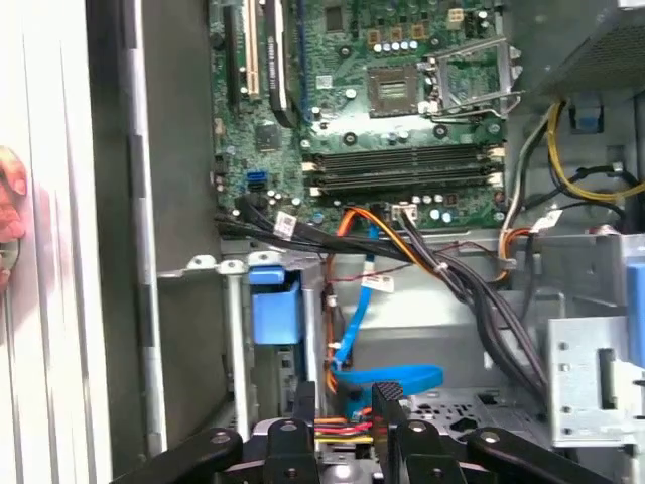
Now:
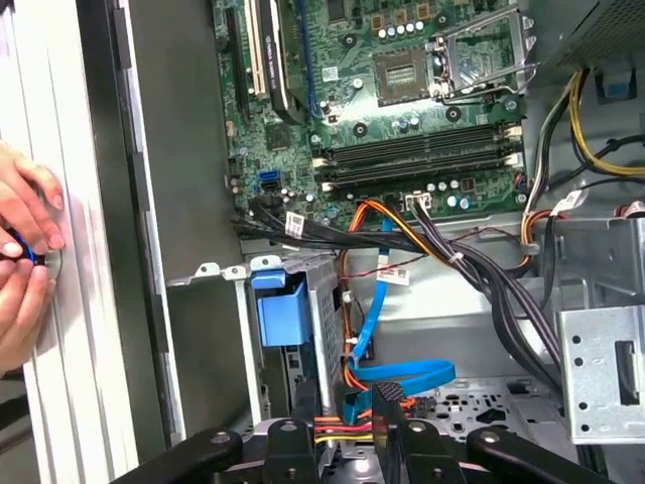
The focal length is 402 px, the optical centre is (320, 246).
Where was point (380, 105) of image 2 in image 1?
[371, 116]
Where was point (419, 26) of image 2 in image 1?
[413, 45]
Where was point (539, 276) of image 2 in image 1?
[515, 290]
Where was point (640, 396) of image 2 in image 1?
[617, 401]
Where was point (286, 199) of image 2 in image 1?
[272, 201]
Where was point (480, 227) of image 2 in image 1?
[459, 241]
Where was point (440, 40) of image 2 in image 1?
[432, 61]
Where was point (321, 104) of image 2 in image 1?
[314, 110]
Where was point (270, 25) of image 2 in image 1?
[273, 26]
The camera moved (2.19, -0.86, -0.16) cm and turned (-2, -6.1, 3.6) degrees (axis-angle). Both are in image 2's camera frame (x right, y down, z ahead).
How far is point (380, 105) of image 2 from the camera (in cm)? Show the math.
Same point in image 1: (371, 116)
Lens distortion: small
Corrected for the turn = (371, 116) rotated by (2, 6.1, -3.6) degrees = (407, 93)
Shift in x = 407 − 380 = 27 px
Pixels from centre = 407 − 320 = 87 px
Depth = (focal length × move right − pixels from centre × move ahead) / shift = (402 × 2.19 − 87 × (-0.16)) / 27 = (880.38 − (-13.92)) / 27 = 894.3 / 27 = 33.1 cm
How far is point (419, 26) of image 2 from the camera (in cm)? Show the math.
Same point in image 1: (413, 45)
Lens distortion: small
Corrected for the turn = (413, 45) rotated by (2, 6.1, -3.6) degrees = (448, 14)
Shift in x = 448 − 419 = 29 px
Pixels from centre = 448 − 320 = 128 px
Depth = (focal length × move right − pixels from centre × move ahead) / shift = (402 × 2.19 − 128 × (-0.16)) / 29 = (880.38 − (-20.48)) / 29 = 900.86 / 29 = 31.1 cm
